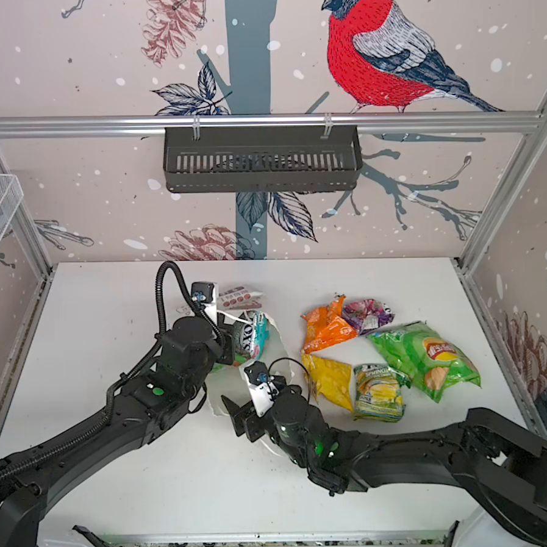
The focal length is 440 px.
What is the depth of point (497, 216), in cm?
112.4
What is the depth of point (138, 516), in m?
0.844
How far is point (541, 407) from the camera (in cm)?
98.1
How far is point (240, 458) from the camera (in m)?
0.886
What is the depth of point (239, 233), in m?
1.200
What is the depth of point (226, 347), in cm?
72.9
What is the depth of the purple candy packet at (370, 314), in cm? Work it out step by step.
Endpoints: (347, 314), (394, 314)
Real size ≈ 10.7 cm
Apparent size = 394 − 347 = 47 px
Depth = focal length × real size / apparent size = 440 × 10.7 / 47 = 100.2 cm
